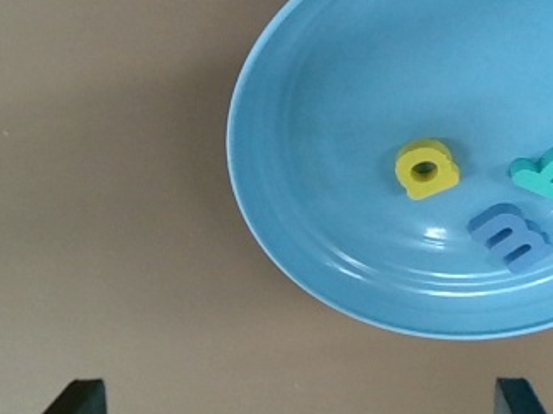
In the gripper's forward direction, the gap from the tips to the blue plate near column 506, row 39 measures 9.7 centimeters.
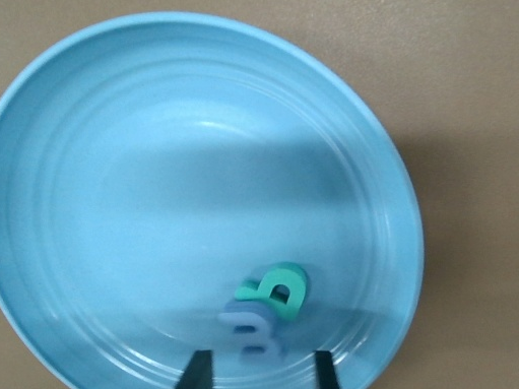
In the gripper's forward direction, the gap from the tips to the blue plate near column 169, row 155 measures 2.0 centimeters.
